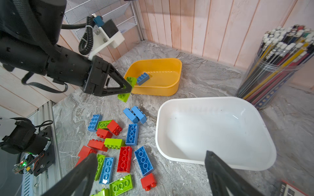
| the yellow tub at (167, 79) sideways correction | 8.5 cm to the right |
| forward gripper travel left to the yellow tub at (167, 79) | 40.8 cm |
